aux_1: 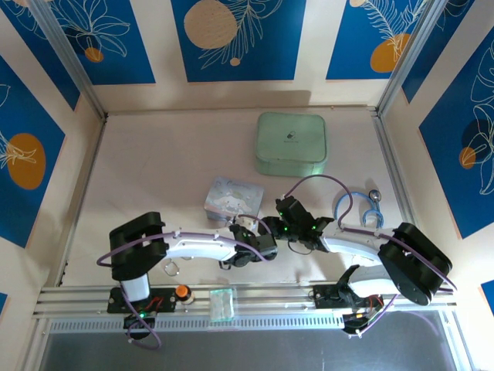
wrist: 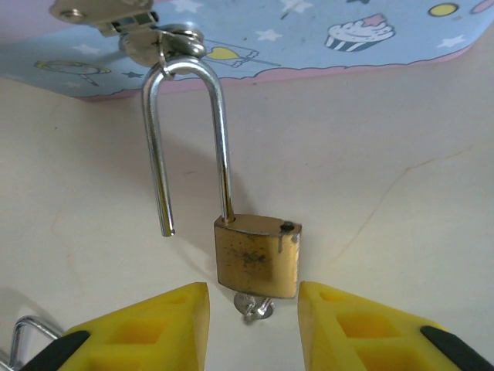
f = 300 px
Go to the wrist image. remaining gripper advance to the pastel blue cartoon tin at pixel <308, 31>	2 cm
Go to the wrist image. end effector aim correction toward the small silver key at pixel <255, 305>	0 cm to the right, 2 cm down
